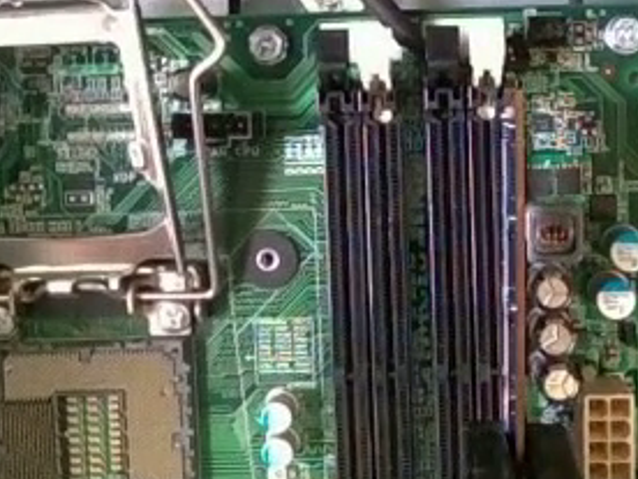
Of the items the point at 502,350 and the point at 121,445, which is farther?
the point at 121,445

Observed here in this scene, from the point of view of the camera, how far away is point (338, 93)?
0.572 ft

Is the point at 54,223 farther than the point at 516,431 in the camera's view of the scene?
Yes

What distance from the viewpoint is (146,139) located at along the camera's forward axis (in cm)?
17.4

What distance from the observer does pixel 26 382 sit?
7.89 inches

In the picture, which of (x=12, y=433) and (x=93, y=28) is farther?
(x=12, y=433)

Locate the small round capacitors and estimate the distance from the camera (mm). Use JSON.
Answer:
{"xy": [555, 336], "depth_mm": 174}

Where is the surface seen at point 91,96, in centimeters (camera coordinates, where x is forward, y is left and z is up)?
(19.4, 4.6, 3.0)

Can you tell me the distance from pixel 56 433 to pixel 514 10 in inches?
5.04

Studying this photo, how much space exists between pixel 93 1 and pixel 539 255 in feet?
0.313

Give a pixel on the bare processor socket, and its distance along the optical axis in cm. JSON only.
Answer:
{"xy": [95, 445], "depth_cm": 20.2}

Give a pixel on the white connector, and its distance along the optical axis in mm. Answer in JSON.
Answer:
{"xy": [609, 436], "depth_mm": 175}

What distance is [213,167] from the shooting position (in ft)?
0.628

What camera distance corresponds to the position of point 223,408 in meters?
0.198

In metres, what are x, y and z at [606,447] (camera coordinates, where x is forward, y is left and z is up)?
(0.176, -0.056, -0.041)

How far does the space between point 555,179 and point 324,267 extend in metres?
0.051

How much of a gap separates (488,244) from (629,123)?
38 millimetres

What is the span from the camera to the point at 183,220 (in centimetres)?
19.0

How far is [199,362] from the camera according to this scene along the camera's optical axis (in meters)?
0.197

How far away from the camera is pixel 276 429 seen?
19.7 centimetres
